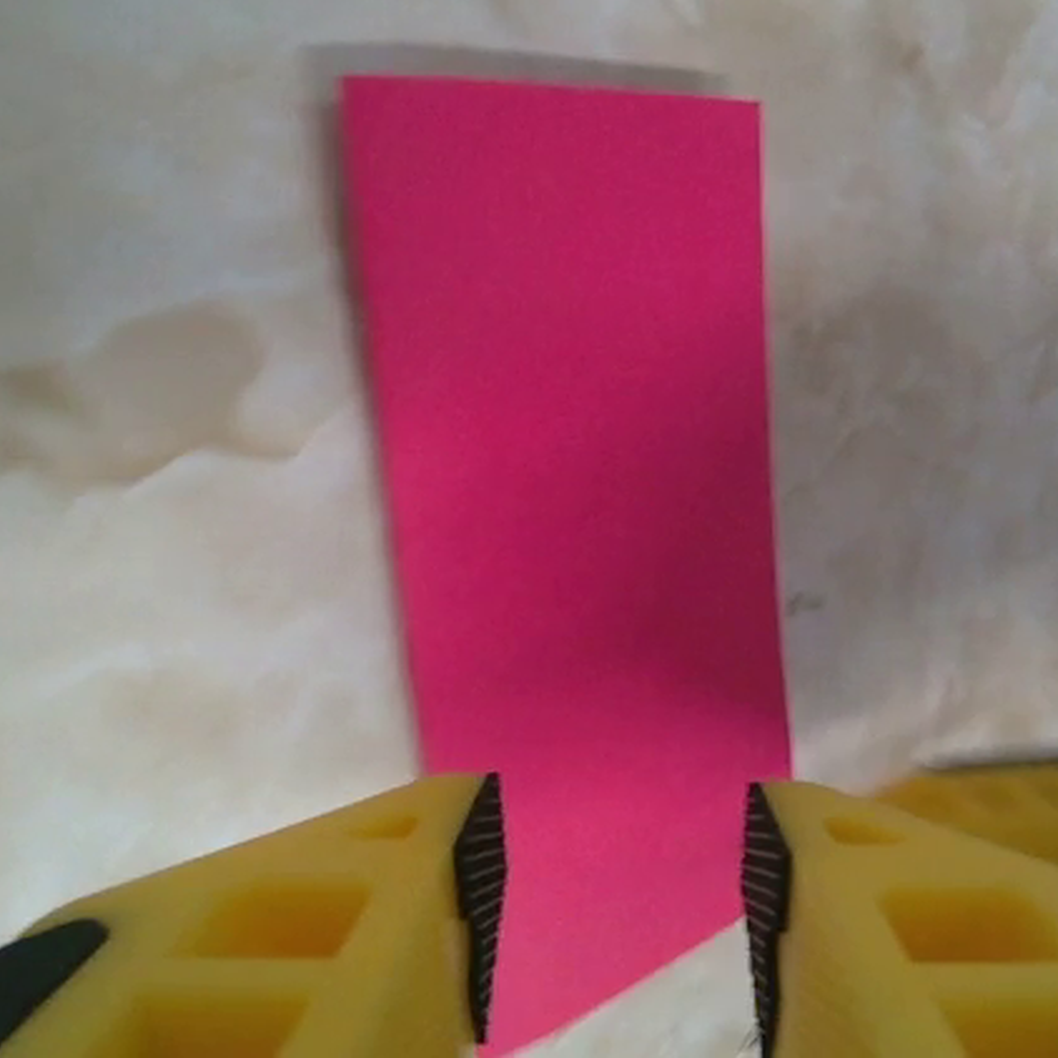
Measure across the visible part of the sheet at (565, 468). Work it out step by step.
True size ≈ 19.8 cm
Edges: (547, 84), (592, 1008)
Size in pixels = √((592 − 547)² + (1008 − 84)²) = 925 px
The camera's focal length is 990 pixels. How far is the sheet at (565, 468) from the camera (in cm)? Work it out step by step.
Depth = focal length × true size ÷ size in pixels = 990 × 19.8 ÷ 925 = 21.2 cm
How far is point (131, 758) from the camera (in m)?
0.157
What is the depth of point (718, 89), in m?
0.230
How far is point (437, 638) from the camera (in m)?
0.190
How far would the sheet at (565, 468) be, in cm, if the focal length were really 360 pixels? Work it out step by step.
Depth = focal length × true size ÷ size in pixels = 360 × 19.8 ÷ 925 = 7.7 cm
